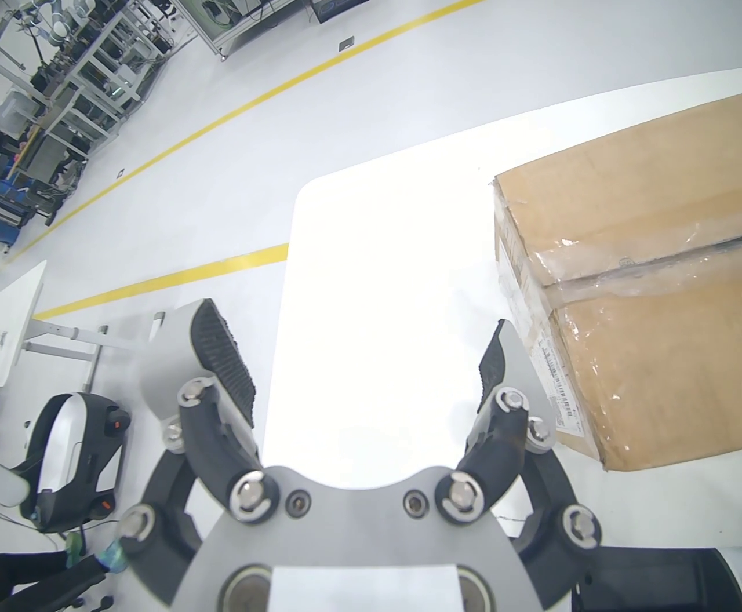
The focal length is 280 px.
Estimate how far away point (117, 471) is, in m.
1.404
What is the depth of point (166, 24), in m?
4.137
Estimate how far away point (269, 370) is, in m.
1.237
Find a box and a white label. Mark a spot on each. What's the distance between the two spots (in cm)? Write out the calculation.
Box: at (635, 349), depth: about 17.1 cm
White label: at (565, 419), depth: about 22.2 cm
Offset across the image: about 6.6 cm
Depth offset = 22.2 - 17.1 = 5.1 cm
Distance = sqrt(offset across the image^2 + depth offset^2) = sqrt(6.6^2 + 5.1^2) = 8.3 cm
